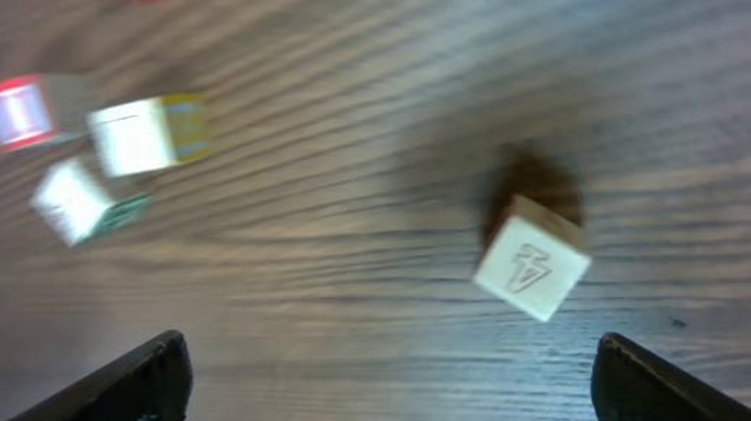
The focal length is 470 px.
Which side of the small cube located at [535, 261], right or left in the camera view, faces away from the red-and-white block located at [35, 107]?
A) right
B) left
A) right

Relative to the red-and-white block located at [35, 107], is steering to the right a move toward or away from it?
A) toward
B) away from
B) away from

